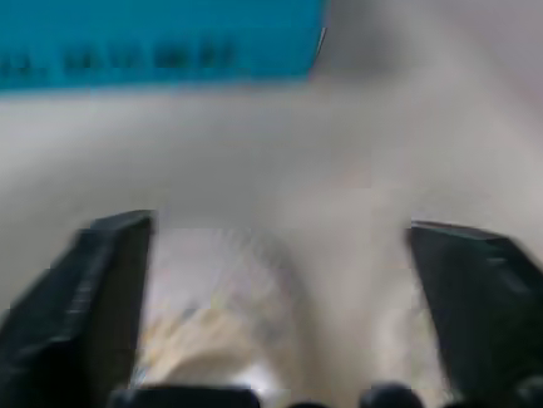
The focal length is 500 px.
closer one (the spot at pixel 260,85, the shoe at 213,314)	shoe at 213,314
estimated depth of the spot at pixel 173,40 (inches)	8.5
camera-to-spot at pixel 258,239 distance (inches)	8.3
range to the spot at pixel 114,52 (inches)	8.6
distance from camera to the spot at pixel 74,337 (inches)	2.3
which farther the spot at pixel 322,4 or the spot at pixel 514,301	spot at pixel 322,4
